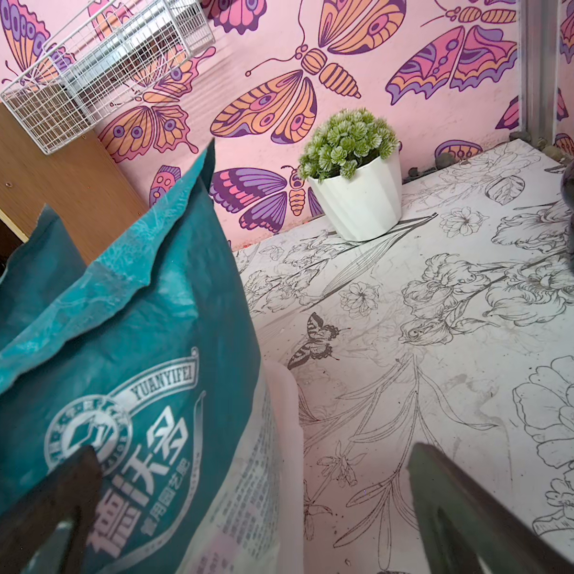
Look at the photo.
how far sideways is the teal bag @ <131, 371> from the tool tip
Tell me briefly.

About 38 millimeters to the left, I think.

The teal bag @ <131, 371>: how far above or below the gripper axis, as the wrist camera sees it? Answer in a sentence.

The teal bag @ <131, 371> is 22 millimeters up.

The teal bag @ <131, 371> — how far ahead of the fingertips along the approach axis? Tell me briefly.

Looks like 13 millimeters.

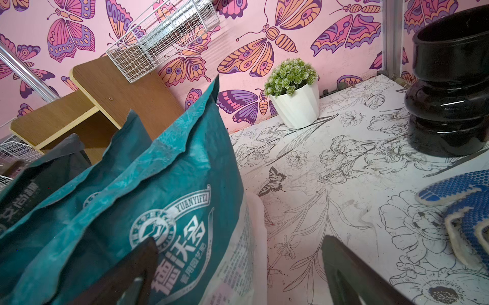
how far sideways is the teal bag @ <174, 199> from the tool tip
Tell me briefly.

About 40 millimeters to the left, I think.

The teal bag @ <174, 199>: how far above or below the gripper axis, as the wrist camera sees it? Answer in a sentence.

The teal bag @ <174, 199> is 18 millimeters up.

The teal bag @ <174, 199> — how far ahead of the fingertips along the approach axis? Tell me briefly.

Looks like 15 millimeters.

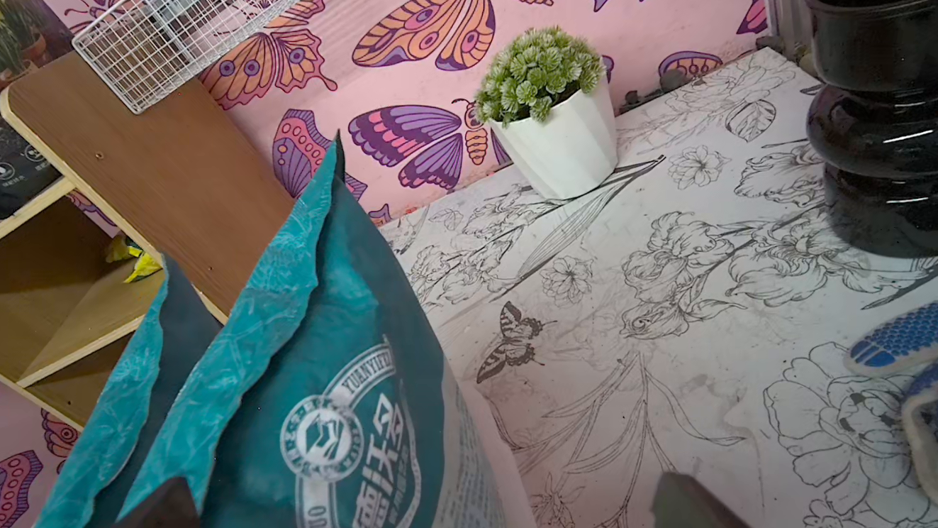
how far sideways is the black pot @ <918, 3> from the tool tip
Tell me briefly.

About 250 millimeters to the right, I think.

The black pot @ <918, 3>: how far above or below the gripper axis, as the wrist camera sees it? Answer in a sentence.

The black pot @ <918, 3> is 77 millimeters up.

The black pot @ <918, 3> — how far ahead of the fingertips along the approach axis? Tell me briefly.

Looks like 206 millimeters.

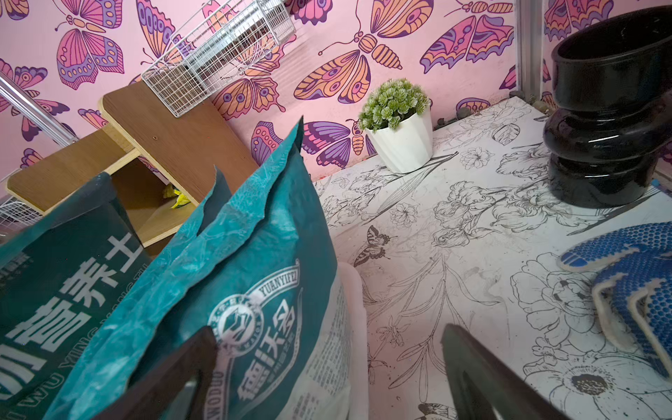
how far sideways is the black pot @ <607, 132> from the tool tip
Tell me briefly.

About 294 millimeters to the right, I think.

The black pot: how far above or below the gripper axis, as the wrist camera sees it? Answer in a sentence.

The black pot is 42 millimeters up.

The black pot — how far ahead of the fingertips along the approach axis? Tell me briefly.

Looks like 197 millimeters.

